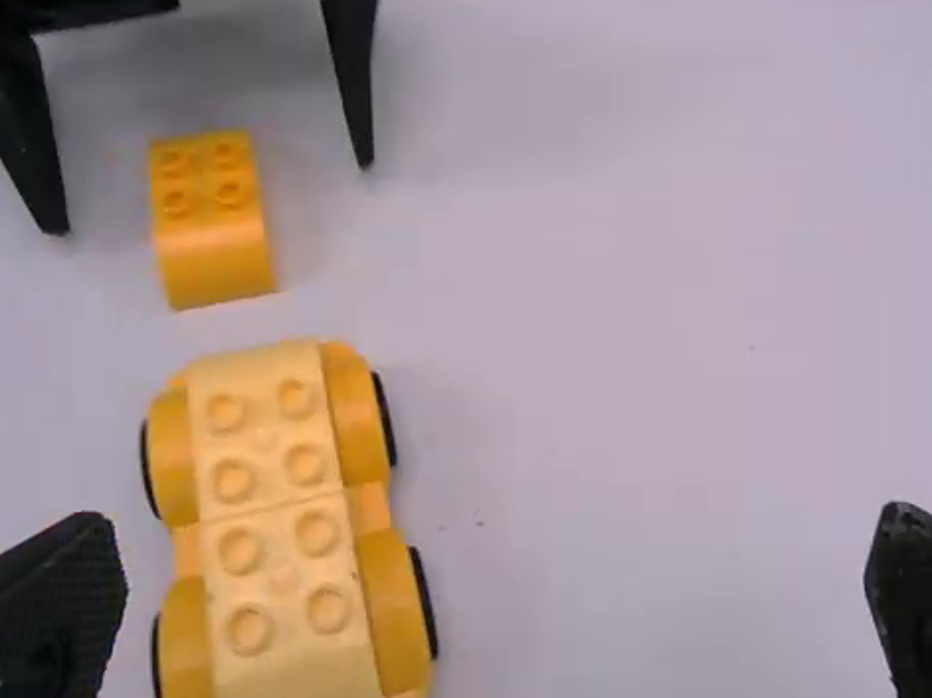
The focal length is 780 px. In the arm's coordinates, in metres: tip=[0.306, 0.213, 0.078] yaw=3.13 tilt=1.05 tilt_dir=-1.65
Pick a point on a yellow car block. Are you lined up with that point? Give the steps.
Yellow car block: at (293, 625)
Spot straight below the gripper: (443, 671)
Error right in the picture ≈ -0.033 m
Error up in the picture ≈ 0.004 m
Picture right, in the arm's axes = (cos(yaw), sin(yaw)) = (cos(3.13), sin(3.13)) = (-1.000, 0.012)
Picture up, in the arm's axes = (-sin(yaw), cos(yaw)) = (-0.012, -1.000)
Move = error right × picture right + error up × picture up = -0.033 × (-1.000, 0.012) + 0.004 × (-0.012, -1.000) = (0.033, -0.004) m
Target = tip + move = (0.306, 0.213) + (0.033, -0.004) = (0.339, 0.209) m
Length of the move = √(0.033² + (-0.004)²) = 0.033 m
Lined up (within 0.02 m)? 0.033 ≥ 0.02, so no
